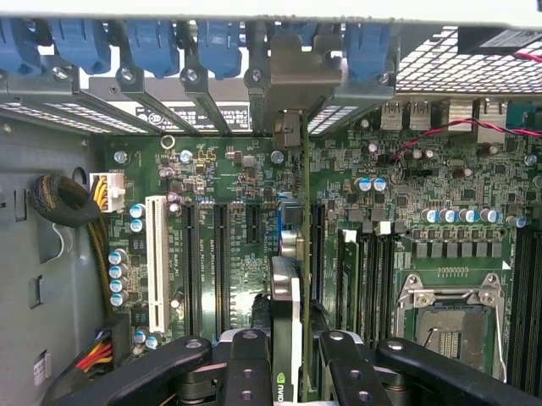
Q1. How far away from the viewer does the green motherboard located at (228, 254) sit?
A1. 8.7 inches

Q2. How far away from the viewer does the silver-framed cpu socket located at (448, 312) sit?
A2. 9.0 inches

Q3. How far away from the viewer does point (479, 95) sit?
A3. 7.2 inches

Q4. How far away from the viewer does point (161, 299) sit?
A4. 8.2 inches

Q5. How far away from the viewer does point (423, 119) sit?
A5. 8.0 inches

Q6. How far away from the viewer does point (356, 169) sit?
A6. 8.6 inches

